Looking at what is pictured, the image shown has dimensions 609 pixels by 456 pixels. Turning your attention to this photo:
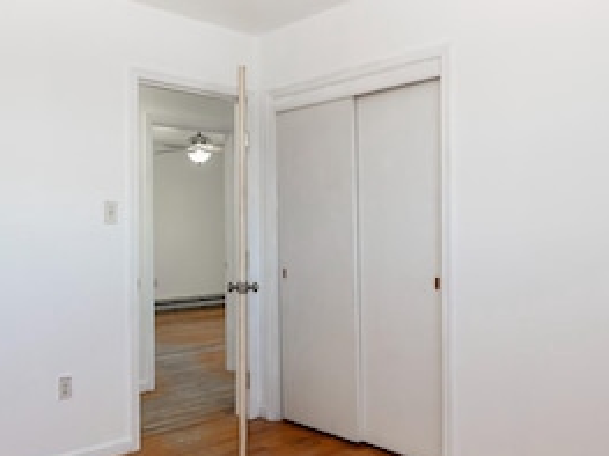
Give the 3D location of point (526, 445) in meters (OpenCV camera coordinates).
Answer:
(0.97, 0.96, 2.70)

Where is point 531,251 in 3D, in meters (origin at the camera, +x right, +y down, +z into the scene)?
(0.98, 0.10, 2.68)

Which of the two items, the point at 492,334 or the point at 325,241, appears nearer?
the point at 492,334

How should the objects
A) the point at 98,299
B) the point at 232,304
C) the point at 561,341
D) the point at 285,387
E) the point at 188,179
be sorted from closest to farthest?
1. the point at 561,341
2. the point at 98,299
3. the point at 285,387
4. the point at 232,304
5. the point at 188,179

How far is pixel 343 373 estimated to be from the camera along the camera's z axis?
11.6ft

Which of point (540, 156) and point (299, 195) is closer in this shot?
point (540, 156)

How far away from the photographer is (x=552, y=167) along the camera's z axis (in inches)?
103

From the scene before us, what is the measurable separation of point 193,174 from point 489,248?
23.3 ft

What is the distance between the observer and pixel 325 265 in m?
3.60

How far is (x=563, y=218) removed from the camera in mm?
2580

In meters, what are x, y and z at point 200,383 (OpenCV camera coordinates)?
(-0.85, 1.24, 4.76)

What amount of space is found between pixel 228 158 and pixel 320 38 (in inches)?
69.8

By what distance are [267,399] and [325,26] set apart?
235 centimetres

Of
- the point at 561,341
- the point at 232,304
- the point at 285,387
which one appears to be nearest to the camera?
the point at 561,341

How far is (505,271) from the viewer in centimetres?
276

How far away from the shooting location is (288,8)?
3.46 m

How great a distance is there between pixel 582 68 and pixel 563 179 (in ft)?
1.48

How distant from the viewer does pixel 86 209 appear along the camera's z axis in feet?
10.3

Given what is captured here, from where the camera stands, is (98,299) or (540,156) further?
(98,299)

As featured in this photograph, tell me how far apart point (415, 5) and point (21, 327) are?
2529 mm

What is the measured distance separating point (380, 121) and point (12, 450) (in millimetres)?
2523

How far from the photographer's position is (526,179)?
8.83 feet

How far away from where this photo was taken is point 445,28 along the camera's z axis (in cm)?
295
